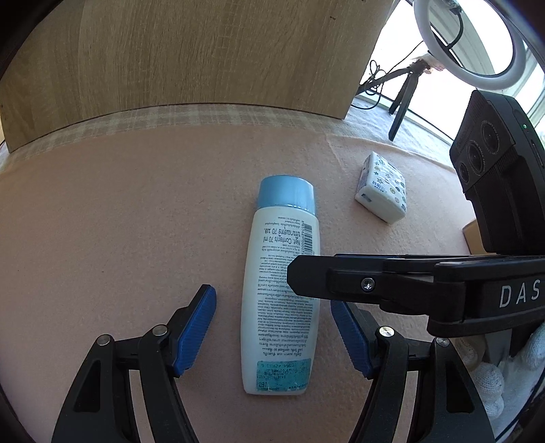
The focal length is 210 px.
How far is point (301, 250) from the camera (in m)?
0.121
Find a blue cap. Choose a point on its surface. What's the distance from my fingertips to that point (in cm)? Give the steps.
Where the fingertips would meet: pixel (273, 286), depth ≈ 13.1 cm
Blue cap: pixel (290, 191), depth ≈ 14.0 cm
Forward = object depth − fingertip depth = 14.0 − 13.1 = 0.9 cm
Right of the fingertips ≈ 1.2 cm
Down from the fingertips ≈ -6.2 cm
Distance = √(forward² + right² + down²) = √(0.9² + 1.2² + (-6.2)²) = 6.4 cm
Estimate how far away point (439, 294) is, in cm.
4.2
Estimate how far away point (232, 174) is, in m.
0.170
